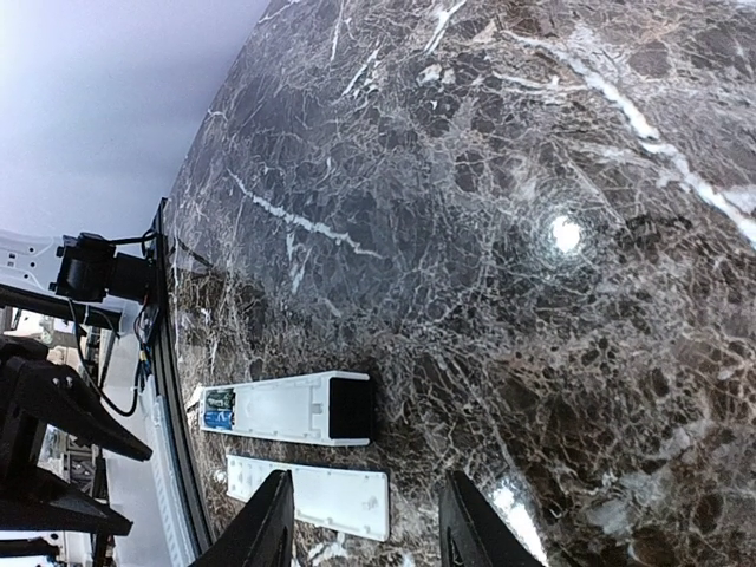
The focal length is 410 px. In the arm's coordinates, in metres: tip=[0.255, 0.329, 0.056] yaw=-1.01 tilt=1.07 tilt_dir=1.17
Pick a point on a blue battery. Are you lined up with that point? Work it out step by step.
Blue battery: pixel (219, 419)
Spot straight below the gripper: (469, 471)
Error right in the image ≈ -0.158 m
Error up in the image ≈ 0.018 m
Image right, in the arm's axes = (cos(yaw), sin(yaw)) = (cos(-1.01), sin(-1.01)) = (0.532, -0.847)
Image up, in the arm's axes = (-sin(yaw), cos(yaw)) = (0.847, 0.532)
Move = error right * image right + error up * image up = -0.158 * (0.532, -0.847) + 0.018 * (0.847, 0.532) = (-0.069, 0.143) m
Target = tip + move = (0.255, 0.329) + (-0.069, 0.143) = (0.186, 0.472) m
Distance to move = sqrt((-0.069)^2 + 0.143^2) = 0.159 m
Lined up (within 0.02 m)? 0.159 >= 0.02, so no
